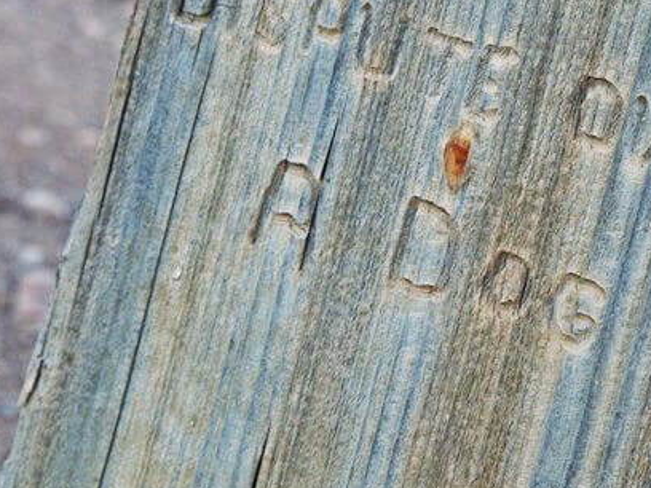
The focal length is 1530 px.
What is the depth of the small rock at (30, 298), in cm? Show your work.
Edges: (40, 268), (23, 325)
Physical size ~ 13.6 cm
Size in pixels = sqrt((40 - 23)**2 + (325 - 268)**2) = 59 px
Depth = focal length * physical size / size in pixels = 1530 * 13.6 / 59 = 352.7 cm
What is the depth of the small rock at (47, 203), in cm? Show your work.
Edges: (18, 197), (69, 209)
Physical size ~ 13.2 cm
Size in pixels = sqrt((69 - 18)**2 + (209 - 197)**2) = 52 px
Depth = focal length * physical size / size in pixels = 1530 * 13.2 / 52 = 388.4 cm
